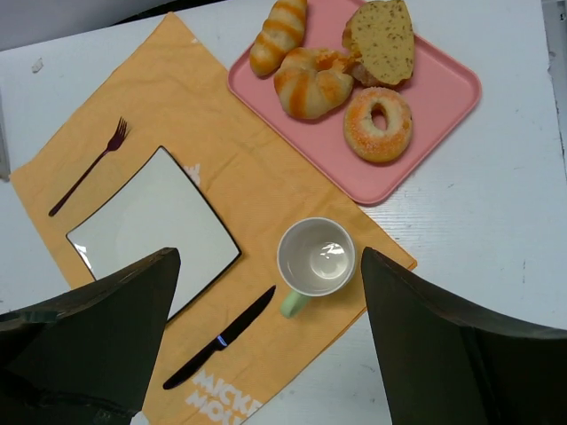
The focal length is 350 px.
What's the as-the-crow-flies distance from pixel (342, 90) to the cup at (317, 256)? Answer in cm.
21.9 centimeters
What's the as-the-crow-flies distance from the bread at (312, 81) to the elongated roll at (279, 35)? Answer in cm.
9.9 centimeters
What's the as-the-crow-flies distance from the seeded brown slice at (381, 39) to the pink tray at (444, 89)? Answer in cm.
10.4 centimeters
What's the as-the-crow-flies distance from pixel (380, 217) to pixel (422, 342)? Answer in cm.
37.0 centimeters
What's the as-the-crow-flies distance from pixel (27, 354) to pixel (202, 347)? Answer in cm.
45.0 centimeters
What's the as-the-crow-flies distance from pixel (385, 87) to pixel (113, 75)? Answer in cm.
46.4 centimeters
